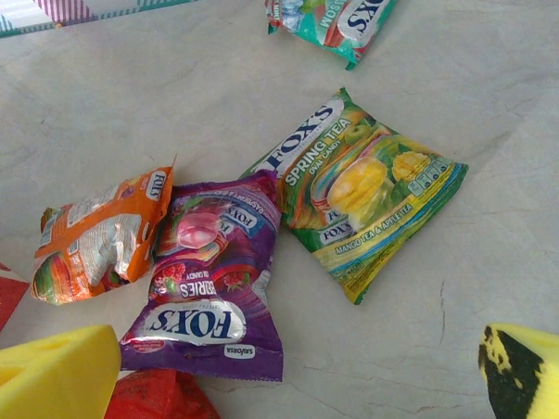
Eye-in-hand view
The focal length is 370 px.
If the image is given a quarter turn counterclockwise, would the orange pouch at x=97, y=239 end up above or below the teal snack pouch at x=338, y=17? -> below
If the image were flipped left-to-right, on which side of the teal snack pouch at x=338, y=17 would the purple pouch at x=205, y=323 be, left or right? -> right
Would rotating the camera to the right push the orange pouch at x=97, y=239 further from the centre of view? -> yes
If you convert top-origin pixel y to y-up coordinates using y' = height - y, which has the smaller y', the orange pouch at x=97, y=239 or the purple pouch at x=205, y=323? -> the purple pouch
